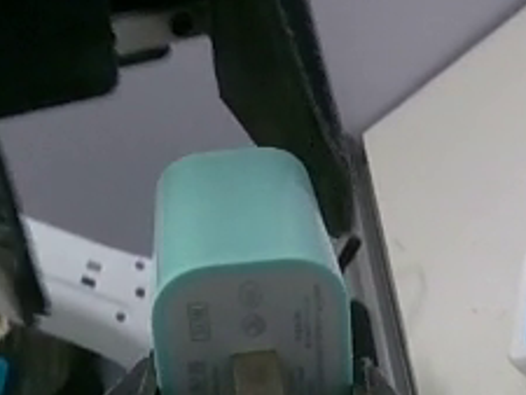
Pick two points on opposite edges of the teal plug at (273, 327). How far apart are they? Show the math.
Real size ≈ 2.7 cm
Edges: (153, 334), (349, 323)
Apparent size = √((349 − 153)² + (334 − 323)²) = 196 px
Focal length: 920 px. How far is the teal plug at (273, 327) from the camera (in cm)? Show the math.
Distance from the camera = focal length × real size ÷ apparent size = 920 × 2.7 ÷ 196 = 12.7 cm
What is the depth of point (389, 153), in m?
0.77
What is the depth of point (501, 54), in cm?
72.9
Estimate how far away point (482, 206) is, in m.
0.65
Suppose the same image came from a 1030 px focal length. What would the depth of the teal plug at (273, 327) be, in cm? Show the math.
Distance from the camera = focal length × real size ÷ apparent size = 1030 × 2.7 ÷ 196 = 14.2 cm
